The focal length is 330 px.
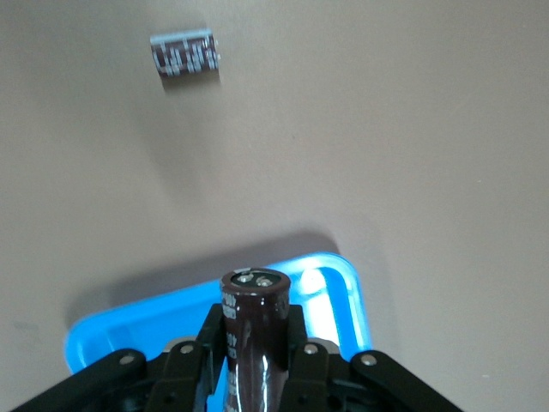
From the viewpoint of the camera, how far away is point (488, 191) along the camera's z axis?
13.27 inches

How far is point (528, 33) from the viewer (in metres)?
0.307

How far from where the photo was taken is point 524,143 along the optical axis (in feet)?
1.086

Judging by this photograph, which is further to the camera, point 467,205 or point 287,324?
point 467,205

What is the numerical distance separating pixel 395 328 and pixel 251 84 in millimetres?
288

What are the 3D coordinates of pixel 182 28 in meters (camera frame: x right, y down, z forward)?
(-0.077, -0.146, 0.266)

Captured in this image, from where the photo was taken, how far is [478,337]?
14.84 inches

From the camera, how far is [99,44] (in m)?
0.259

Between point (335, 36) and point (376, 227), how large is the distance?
7.01 inches

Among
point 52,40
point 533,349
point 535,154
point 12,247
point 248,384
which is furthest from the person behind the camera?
point 533,349

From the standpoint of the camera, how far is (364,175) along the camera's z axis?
1.032ft

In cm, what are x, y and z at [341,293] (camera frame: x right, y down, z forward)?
(6.1, 8.0, 31.6)

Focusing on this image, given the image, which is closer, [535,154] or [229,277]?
[229,277]

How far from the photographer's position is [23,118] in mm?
263

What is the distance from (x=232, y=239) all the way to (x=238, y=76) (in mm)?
143

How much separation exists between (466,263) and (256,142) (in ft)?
0.838

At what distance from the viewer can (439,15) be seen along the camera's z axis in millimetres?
292

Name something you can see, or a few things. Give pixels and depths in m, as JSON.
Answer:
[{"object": "electrolytic capacitor", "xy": [255, 331], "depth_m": 0.130}]
